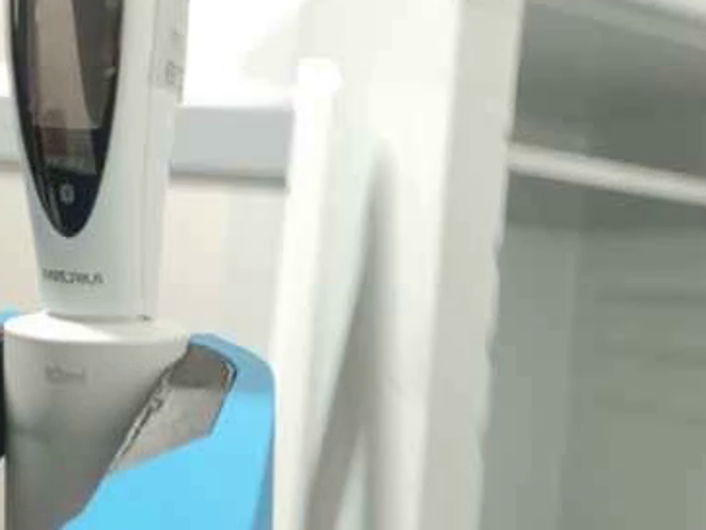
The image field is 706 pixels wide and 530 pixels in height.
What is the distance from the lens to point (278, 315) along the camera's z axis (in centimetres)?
38.6

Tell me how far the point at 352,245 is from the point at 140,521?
391 mm

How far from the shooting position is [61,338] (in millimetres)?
116

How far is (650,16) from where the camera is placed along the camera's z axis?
17.54 inches

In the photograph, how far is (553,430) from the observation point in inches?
27.88

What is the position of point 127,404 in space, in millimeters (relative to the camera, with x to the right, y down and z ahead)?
(-32, 20, 119)

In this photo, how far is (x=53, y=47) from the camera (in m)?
0.11

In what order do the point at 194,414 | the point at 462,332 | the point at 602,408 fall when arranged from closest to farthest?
1. the point at 194,414
2. the point at 462,332
3. the point at 602,408

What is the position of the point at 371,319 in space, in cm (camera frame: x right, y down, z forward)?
(1.0, 2.8, 43.6)

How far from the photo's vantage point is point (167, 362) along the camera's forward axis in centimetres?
12.1

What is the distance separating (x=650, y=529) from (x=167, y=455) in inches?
23.97

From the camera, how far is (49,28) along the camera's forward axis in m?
0.11

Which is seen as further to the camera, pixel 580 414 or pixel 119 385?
pixel 580 414

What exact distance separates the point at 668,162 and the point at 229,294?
0.35 meters

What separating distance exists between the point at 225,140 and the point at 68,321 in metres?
0.31

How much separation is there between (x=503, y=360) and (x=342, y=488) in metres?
0.28

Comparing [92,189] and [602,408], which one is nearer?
[92,189]

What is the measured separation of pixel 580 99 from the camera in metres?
0.61

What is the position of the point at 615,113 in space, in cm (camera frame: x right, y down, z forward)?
(19.8, -11.4, 64.3)

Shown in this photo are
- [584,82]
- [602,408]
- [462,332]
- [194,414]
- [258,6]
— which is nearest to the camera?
[194,414]

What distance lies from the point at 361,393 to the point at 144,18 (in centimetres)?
34.3

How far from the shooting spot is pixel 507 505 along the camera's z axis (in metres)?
0.69

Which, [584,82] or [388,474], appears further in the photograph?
[584,82]
